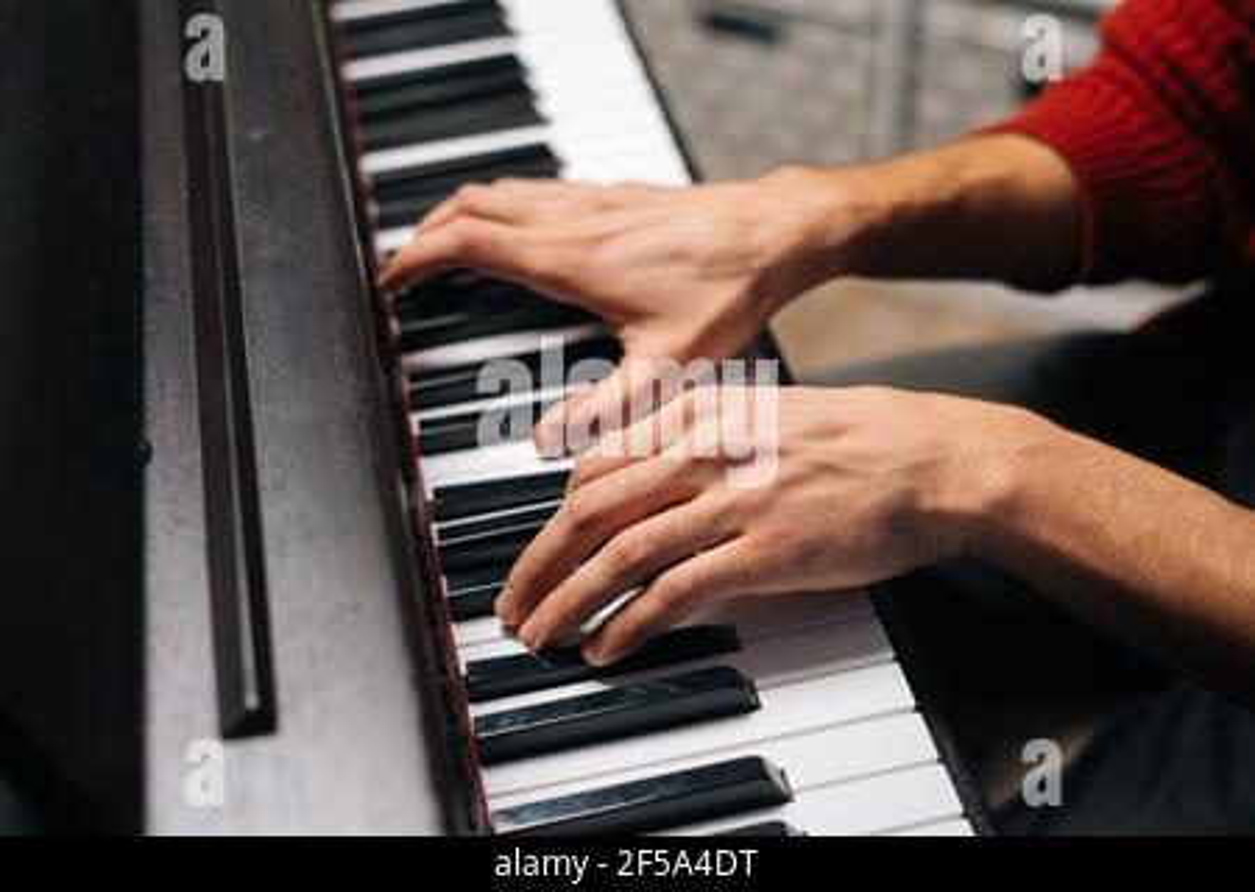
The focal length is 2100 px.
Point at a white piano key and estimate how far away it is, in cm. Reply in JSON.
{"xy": [746, 737], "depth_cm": 68.1}
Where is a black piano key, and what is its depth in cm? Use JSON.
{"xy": [653, 801], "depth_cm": 65.8}
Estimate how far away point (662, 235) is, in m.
0.81
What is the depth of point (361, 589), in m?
0.64
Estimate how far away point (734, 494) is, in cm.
69.2
